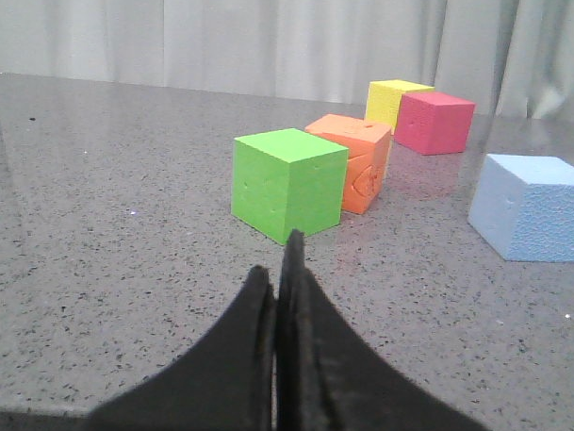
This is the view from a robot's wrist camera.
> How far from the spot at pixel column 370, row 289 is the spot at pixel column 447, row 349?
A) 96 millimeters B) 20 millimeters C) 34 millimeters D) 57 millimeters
D
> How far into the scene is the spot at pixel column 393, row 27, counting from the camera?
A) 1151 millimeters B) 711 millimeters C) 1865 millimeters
B
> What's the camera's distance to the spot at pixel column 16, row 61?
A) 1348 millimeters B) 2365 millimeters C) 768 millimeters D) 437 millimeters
C
